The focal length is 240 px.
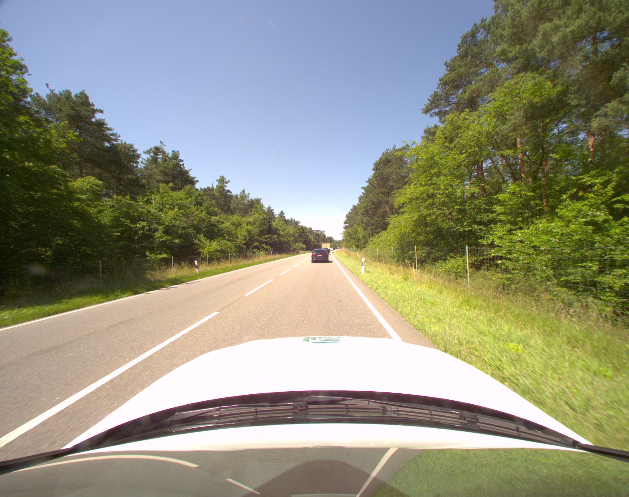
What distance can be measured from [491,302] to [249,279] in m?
9.89

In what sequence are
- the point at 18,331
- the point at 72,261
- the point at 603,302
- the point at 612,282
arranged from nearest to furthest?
the point at 18,331
the point at 612,282
the point at 603,302
the point at 72,261

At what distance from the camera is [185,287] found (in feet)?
32.4

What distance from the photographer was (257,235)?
166 ft

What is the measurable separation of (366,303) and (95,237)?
665 inches

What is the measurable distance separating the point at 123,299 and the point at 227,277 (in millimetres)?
5487

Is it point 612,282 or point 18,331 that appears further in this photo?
point 612,282

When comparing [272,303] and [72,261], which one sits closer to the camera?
[272,303]

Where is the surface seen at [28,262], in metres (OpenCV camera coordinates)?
(-15.11, 0.77, 12.27)

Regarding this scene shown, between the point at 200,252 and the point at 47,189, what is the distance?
2136cm

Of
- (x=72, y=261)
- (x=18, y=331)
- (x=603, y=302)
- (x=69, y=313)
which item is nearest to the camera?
(x=18, y=331)

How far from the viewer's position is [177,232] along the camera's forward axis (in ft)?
77.9

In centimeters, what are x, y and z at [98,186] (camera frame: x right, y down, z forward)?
(-1241, -339, 1328)

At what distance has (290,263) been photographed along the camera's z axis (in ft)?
79.7

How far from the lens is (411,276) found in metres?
10.6

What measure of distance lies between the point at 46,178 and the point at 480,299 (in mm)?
17870

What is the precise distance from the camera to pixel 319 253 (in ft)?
77.3

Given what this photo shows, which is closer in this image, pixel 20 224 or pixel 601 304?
pixel 601 304

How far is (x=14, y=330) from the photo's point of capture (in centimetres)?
472

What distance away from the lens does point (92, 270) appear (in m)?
14.1

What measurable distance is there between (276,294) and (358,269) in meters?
8.75

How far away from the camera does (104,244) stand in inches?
575

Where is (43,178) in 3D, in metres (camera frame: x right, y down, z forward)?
(-12.65, -3.13, 10.82)
